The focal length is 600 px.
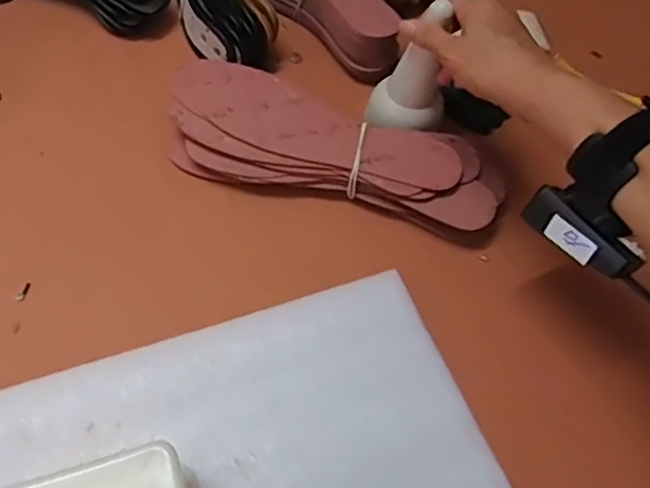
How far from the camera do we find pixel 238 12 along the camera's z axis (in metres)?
0.559

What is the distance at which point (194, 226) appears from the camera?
1.629 ft

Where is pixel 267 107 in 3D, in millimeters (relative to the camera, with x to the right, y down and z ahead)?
(-53, -123, 532)

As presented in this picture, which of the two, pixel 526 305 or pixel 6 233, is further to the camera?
pixel 526 305

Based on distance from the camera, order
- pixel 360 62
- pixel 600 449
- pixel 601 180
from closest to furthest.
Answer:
1. pixel 601 180
2. pixel 600 449
3. pixel 360 62

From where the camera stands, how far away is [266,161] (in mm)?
515

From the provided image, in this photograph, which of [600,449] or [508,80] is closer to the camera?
[508,80]

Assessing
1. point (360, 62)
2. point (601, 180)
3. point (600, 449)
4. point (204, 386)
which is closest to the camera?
point (601, 180)

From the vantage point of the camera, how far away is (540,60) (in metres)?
0.429

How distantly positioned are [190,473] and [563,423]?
277 mm

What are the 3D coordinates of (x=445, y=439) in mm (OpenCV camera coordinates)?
(76, 129, 440)

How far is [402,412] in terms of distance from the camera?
44.4 cm

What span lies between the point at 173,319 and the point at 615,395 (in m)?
0.327

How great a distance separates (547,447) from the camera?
0.495 m

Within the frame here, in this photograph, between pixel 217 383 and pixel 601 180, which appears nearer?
pixel 601 180

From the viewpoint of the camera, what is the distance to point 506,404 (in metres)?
0.504

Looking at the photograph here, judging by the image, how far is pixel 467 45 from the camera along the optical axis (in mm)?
449

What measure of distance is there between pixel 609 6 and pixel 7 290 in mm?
695

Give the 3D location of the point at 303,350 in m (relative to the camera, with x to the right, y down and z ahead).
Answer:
(-0.018, 0.077, 0.454)

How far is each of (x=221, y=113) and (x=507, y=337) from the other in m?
0.296

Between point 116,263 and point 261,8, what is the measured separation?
0.932 feet

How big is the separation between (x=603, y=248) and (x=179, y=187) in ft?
1.039

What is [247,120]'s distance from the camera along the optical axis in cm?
52.3
